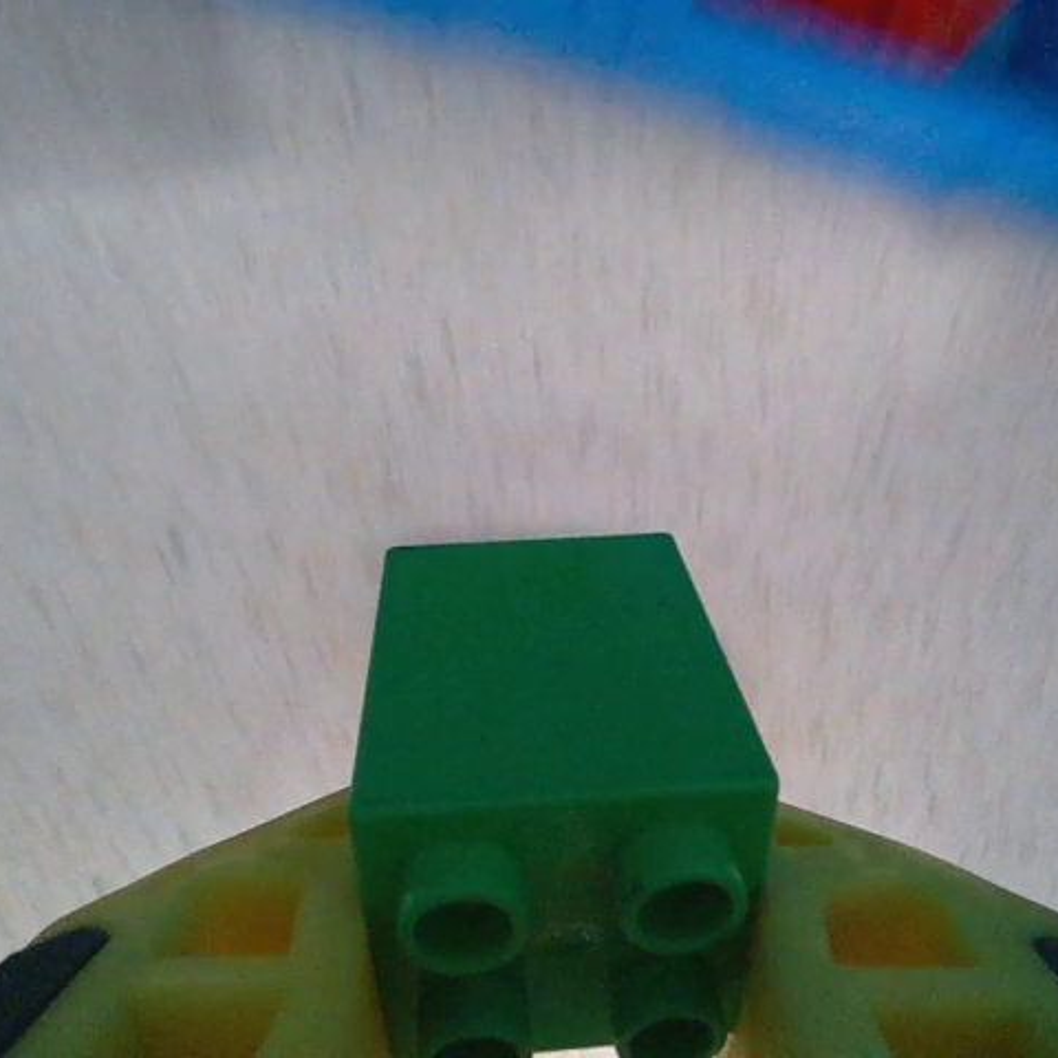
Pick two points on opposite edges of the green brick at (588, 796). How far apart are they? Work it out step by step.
True size ≈ 3.2 cm
Edges: (351, 796), (774, 796)
Size in the image = 774 - 351 = 423 px
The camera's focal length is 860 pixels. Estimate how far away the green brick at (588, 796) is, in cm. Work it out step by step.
Distance = focal length · true size / size in the image = 860 · 3.2 / 423 = 6.5 cm
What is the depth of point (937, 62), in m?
0.261
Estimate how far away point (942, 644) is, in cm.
29.7
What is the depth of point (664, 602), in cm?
8.4
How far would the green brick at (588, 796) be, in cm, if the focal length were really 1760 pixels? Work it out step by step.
Distance = focal length · true size / size in the image = 1760 · 3.2 / 423 = 13.3 cm
